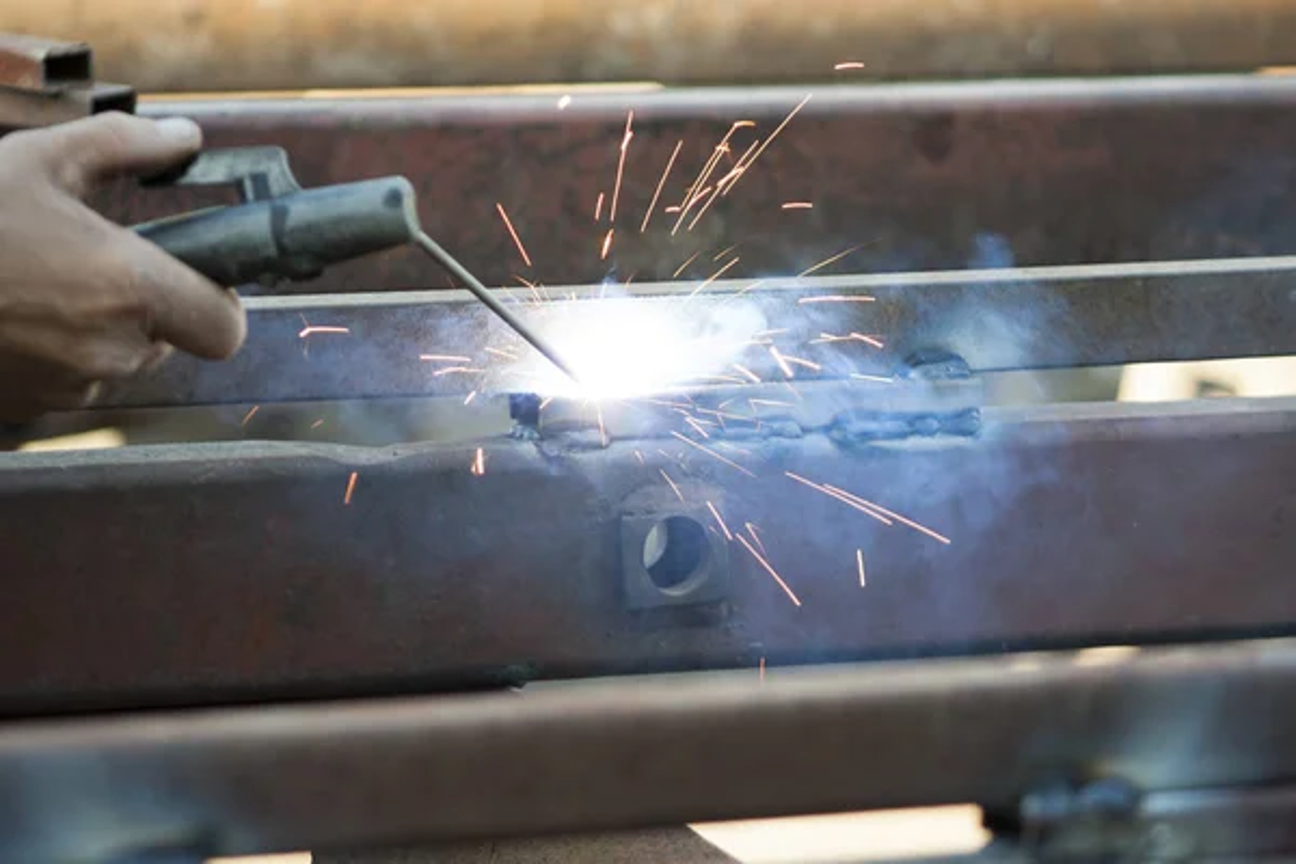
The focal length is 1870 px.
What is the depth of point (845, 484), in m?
0.862
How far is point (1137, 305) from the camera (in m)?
0.959
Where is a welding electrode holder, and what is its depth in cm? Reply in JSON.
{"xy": [279, 219], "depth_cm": 74.7}
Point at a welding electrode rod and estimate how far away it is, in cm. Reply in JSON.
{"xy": [489, 301], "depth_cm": 77.3}
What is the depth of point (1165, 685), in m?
0.898
